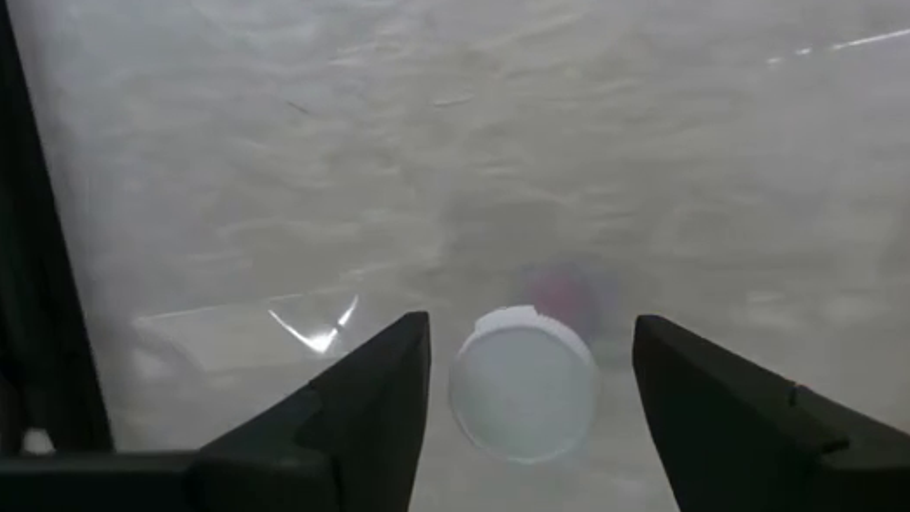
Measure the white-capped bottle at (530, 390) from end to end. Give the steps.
True size ≈ 2.9 cm
Edges: (458, 350), (590, 424)
Size in pixels = √((590 - 458)² + (424 - 350)²) = 151 px
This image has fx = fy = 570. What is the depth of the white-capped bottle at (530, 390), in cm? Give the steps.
Distance from the camera = focal length · true size / size in pixels = 570 · 2.9 / 151 = 10.9 cm
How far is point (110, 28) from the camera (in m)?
0.182
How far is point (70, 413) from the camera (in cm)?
19.1
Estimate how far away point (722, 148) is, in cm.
14.9
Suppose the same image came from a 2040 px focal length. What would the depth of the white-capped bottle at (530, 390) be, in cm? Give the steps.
Distance from the camera = focal length · true size / size in pixels = 2040 · 2.9 / 151 = 39.2 cm
